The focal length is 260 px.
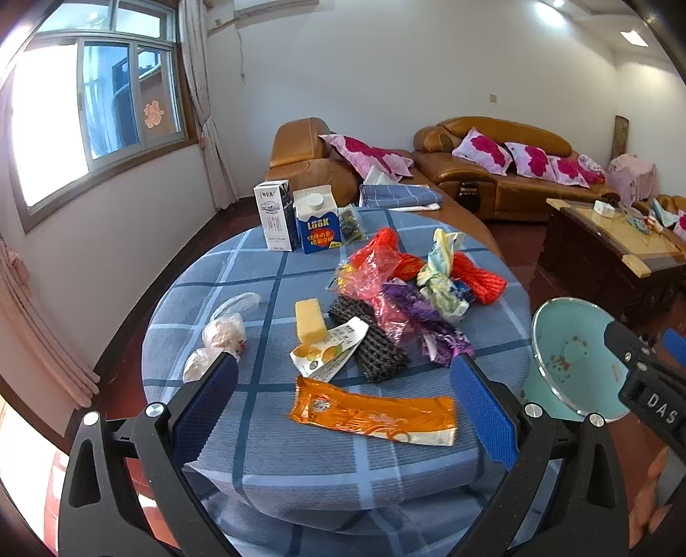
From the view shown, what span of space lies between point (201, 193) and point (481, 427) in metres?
2.54

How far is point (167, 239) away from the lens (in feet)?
5.26

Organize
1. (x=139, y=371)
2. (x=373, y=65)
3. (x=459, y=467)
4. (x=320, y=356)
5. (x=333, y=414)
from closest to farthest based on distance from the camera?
(x=459, y=467), (x=333, y=414), (x=320, y=356), (x=139, y=371), (x=373, y=65)

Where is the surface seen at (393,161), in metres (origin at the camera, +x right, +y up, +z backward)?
(0.351, 0.846, -1.711)

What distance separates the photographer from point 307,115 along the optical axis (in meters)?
2.16

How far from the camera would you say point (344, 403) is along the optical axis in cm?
21.2

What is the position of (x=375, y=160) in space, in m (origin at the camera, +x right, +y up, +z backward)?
(0.183, 0.698, -1.401)

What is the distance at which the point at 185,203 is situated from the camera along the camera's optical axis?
1811 mm

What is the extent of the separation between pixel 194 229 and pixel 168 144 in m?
0.79

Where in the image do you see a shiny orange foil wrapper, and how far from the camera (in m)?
(373, 416), 0.200 m

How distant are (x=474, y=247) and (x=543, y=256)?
1.37 m

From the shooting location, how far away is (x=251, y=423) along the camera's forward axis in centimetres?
21.1

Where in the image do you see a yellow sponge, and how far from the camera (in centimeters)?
[310, 320], 27.8 centimeters

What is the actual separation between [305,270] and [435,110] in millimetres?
2574

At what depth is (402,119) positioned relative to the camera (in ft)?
7.19

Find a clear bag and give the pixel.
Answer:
[223, 332]

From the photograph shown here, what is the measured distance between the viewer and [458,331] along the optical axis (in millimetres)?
262

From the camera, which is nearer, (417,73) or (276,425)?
(276,425)

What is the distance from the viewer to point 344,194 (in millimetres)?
1239

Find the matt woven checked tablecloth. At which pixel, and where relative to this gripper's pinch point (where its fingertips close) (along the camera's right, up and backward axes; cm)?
(257, 463), offset (-7.2, -11.8, -4.5)

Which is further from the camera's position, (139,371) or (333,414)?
(139,371)
